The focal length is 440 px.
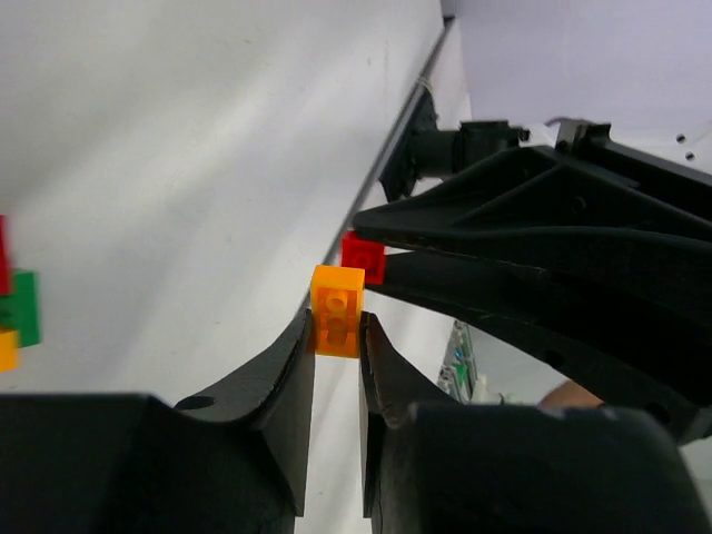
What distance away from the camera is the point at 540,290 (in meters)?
0.148

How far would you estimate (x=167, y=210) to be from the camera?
255 mm

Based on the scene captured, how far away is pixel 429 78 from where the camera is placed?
61.4cm

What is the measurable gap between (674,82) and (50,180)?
2.676 ft

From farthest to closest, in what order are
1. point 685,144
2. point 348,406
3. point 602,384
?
point 348,406, point 685,144, point 602,384

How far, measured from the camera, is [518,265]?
140 millimetres

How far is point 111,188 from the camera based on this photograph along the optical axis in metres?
0.223

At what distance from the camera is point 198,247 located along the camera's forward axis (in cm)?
27.9

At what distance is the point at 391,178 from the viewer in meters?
0.521

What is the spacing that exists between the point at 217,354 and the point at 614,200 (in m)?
0.258

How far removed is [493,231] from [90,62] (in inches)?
8.00

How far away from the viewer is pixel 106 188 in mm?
220

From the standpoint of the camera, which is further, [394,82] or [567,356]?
[394,82]

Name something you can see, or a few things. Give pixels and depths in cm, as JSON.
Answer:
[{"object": "orange brick", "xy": [337, 312], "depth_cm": 14.1}]

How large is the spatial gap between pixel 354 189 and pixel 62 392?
32.4 cm

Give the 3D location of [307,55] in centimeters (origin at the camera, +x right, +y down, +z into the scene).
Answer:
(-3.9, -17.9, 36.1)

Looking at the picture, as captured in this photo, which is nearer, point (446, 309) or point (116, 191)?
point (446, 309)

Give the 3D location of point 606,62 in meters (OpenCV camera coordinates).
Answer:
(0.392, -0.321, 0.669)
